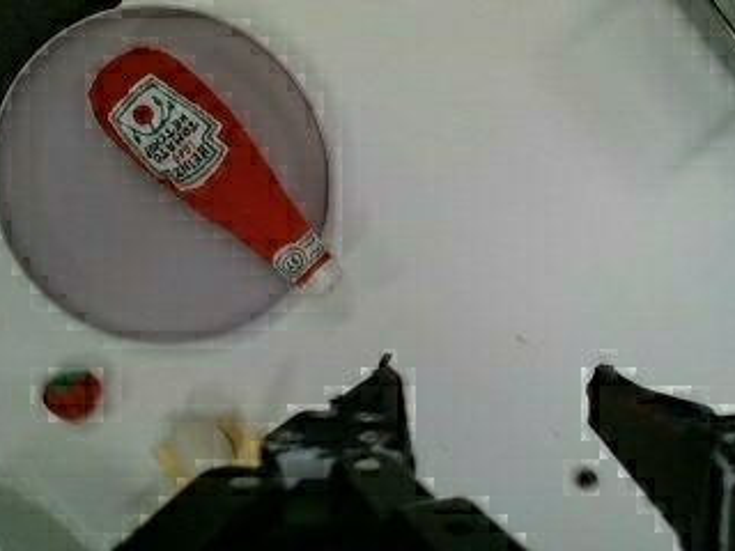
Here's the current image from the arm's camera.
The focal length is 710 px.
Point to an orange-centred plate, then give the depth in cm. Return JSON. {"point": null, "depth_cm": null}
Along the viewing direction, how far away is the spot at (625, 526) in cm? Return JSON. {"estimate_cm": 53.5}
